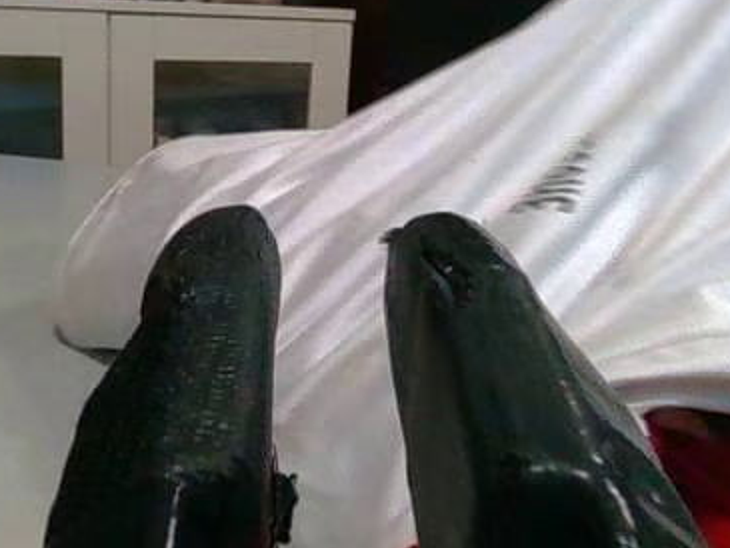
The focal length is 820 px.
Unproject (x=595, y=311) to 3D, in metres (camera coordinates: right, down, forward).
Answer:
(0.068, 0.010, 0.255)

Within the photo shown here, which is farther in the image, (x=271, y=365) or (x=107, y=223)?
(x=107, y=223)

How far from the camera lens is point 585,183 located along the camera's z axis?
284mm

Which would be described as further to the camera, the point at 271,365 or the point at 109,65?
the point at 109,65

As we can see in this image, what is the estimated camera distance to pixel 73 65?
3.383 feet

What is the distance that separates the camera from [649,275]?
0.26 metres

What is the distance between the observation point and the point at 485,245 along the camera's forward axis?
0.282 feet

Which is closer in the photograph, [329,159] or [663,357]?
[663,357]

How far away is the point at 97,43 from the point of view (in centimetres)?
103.6

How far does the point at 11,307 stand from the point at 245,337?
45.7 centimetres

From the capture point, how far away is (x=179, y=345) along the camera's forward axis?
6.8 cm

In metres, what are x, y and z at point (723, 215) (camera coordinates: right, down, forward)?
(0.113, -0.020, 0.271)

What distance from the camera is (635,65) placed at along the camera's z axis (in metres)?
0.34

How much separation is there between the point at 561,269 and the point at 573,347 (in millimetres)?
192

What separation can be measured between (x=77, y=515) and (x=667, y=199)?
0.842 ft

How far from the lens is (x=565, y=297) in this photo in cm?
26.2

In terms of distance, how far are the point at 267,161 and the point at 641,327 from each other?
218mm

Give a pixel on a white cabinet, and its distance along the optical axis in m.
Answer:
(79, 77), 1.040 m
